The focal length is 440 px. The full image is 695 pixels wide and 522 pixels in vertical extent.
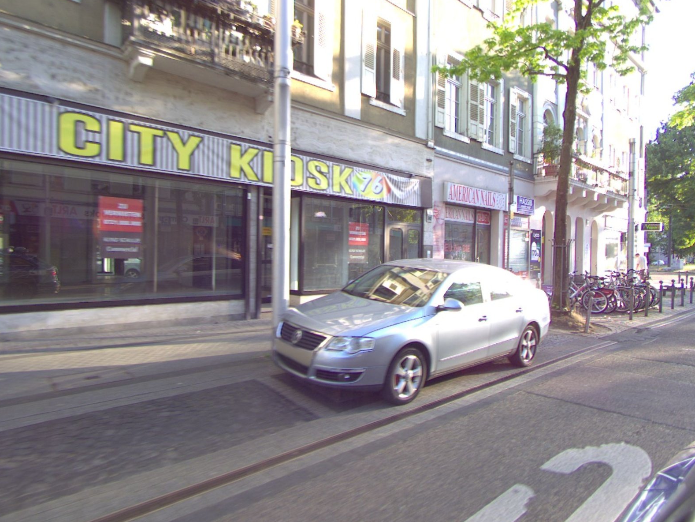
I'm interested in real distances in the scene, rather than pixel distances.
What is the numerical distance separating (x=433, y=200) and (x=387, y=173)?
2.26m

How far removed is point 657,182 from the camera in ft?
178

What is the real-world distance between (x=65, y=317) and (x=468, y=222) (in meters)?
12.5

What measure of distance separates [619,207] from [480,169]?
14.7 metres

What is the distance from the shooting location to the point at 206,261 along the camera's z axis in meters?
14.7

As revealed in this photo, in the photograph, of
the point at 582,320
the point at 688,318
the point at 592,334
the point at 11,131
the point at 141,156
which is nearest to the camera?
the point at 11,131

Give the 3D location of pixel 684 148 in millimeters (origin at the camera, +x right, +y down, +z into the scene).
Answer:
(36120, -11669, 49387)

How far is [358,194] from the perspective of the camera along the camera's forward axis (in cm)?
1073

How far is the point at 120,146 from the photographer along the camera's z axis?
22.8 feet

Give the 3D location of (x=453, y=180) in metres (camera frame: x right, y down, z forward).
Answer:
(3.31, -2.42, 13.91)

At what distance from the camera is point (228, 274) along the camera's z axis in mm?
9040

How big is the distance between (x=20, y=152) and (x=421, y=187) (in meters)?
9.35

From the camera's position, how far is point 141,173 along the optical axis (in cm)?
720

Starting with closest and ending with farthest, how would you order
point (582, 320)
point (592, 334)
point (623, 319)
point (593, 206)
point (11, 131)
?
point (11, 131) < point (592, 334) < point (582, 320) < point (623, 319) < point (593, 206)

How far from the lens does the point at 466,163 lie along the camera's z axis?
48.2 feet

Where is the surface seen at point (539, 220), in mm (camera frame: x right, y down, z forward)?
(7858, -1617, 18513)

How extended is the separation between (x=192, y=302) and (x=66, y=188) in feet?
22.4

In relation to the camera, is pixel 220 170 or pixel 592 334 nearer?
pixel 220 170

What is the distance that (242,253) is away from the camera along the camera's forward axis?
340 inches

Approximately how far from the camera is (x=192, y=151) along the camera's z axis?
25.4ft

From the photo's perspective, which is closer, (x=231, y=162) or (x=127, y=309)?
(x=127, y=309)

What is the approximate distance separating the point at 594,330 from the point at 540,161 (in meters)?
10.6
